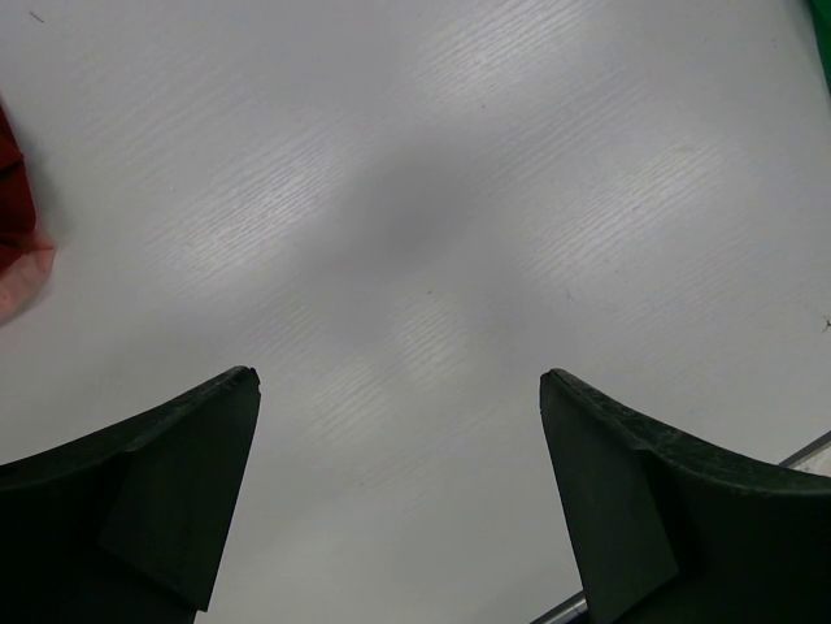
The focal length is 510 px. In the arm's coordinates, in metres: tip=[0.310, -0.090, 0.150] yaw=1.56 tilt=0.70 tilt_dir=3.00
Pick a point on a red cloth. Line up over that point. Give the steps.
Red cloth: pixel (27, 252)
Spot straight below the gripper: (383, 300)
Offset right in the image ≈ -0.171 m
Offset up in the image ≈ 0.031 m
Image right, in the arm's axes = (cos(yaw), sin(yaw)) = (cos(1.56), sin(1.56)) = (0.011, 1.000)
Image up, in the arm's axes = (-sin(yaw), cos(yaw)) = (-1.000, 0.011)
Move = offset right · image right + offset up · image up = -0.171 · (0.011, 1.000) + 0.031 · (-1.000, 0.011) = (-0.033, -0.171) m
New position = tip + move = (0.310, -0.090) + (-0.033, -0.171) = (0.277, -0.261) m
Length of the move = √((-0.033)² + (-0.171)²) = 0.174 m
Lined up to begin with (within 0.02 m)? 0.174 ≥ 0.02, so no
